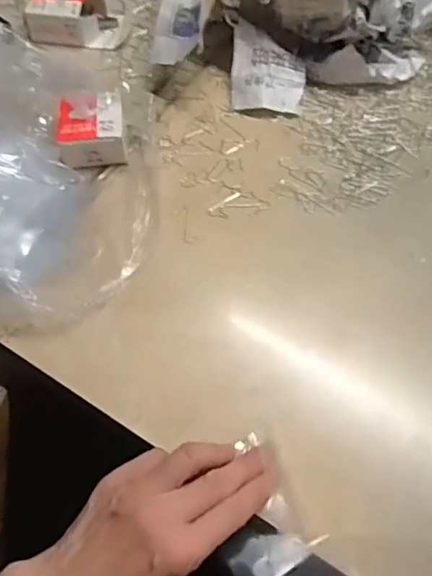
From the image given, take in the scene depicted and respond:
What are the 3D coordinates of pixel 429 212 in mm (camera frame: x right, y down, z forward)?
(175, -61, 459)

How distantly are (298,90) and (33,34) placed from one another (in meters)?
0.26

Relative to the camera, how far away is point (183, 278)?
1.417ft

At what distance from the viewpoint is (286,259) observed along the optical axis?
0.44 metres

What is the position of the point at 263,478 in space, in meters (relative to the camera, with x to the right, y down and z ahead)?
(0.030, 0.119, 0.344)

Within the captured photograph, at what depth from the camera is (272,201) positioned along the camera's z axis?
0.47 metres

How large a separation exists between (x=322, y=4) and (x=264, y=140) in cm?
12.1

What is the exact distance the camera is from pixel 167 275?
432mm

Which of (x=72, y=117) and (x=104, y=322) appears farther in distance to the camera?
(x=72, y=117)

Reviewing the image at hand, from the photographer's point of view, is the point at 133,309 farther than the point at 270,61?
No

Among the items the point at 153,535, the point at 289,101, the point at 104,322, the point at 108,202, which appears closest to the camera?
the point at 153,535

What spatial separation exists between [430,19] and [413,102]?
0.08 meters

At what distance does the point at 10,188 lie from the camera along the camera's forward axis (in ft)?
1.34

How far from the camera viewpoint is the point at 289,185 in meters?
0.47

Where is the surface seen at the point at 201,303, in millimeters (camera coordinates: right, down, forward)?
(-11, 12, 421)

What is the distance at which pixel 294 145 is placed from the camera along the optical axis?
496mm

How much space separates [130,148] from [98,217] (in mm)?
79

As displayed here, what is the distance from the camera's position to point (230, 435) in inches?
14.47

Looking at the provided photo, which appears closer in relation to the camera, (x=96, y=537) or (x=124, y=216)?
(x=96, y=537)

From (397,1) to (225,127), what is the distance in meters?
0.18

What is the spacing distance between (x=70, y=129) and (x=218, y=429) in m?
0.27

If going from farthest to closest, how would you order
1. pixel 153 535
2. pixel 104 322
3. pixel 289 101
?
1. pixel 289 101
2. pixel 104 322
3. pixel 153 535

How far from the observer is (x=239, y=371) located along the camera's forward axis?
39.3cm
